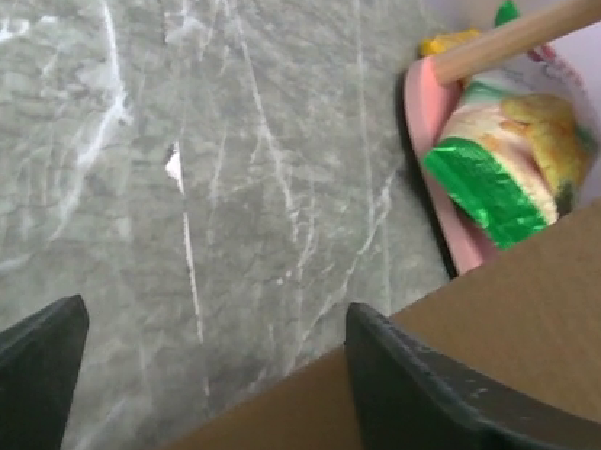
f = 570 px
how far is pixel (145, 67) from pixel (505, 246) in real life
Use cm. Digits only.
34.9
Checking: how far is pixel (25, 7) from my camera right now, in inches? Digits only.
8.8
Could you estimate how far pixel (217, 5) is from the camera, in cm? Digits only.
33.9
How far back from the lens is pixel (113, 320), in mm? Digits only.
221
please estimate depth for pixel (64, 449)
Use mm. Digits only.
190
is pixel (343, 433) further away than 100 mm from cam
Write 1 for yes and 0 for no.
1
